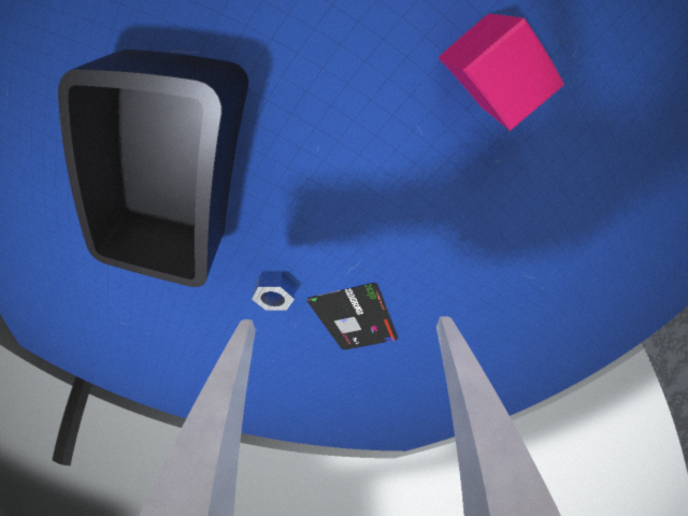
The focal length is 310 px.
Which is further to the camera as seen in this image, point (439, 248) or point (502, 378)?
point (502, 378)

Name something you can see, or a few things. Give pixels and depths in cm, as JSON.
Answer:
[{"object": "nut", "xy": [276, 285], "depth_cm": 19.3}, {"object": "tray", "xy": [153, 158], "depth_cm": 13.4}, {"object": "cube", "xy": [503, 68], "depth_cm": 8.4}, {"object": "card", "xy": [355, 316], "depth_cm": 24.0}]

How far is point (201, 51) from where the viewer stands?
4.03 inches

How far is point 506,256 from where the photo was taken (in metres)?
0.20

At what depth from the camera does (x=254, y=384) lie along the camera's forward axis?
0.35 meters

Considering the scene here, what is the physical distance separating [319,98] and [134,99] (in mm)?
92

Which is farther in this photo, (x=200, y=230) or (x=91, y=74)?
(x=200, y=230)

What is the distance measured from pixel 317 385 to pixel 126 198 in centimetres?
29.0

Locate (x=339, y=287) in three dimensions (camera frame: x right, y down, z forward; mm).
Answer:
(-3, 21, 215)

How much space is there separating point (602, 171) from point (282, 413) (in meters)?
0.50

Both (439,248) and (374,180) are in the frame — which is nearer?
(374,180)

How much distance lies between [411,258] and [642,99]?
193 millimetres

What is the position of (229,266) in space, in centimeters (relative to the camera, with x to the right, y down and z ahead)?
(-7.7, 0.5, 19.7)

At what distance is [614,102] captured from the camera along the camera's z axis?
0.365 feet

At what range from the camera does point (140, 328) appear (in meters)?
0.26

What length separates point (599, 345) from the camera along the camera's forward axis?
34.4 cm

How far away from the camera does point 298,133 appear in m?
0.14

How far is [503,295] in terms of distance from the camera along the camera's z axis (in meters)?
0.23
